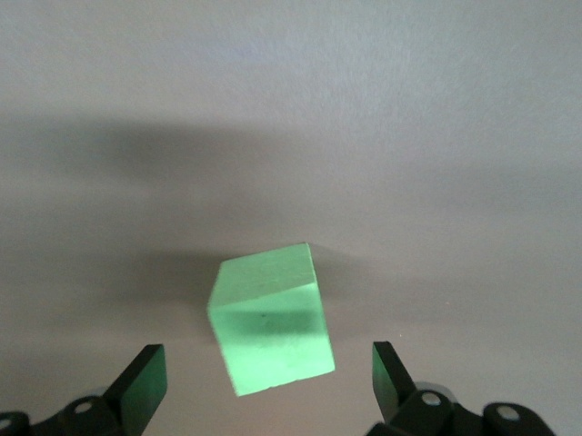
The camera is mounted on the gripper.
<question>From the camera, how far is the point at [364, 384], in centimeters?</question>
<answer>~27.5 centimeters</answer>
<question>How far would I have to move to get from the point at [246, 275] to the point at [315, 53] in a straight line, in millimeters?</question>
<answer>~136 millimeters</answer>
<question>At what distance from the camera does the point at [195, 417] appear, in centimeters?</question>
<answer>~27.3 centimeters</answer>
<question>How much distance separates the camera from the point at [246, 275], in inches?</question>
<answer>~8.4 inches</answer>
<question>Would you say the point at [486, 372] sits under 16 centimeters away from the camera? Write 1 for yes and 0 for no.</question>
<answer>0</answer>
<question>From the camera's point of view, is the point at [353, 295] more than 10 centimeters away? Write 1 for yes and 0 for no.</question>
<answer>1</answer>
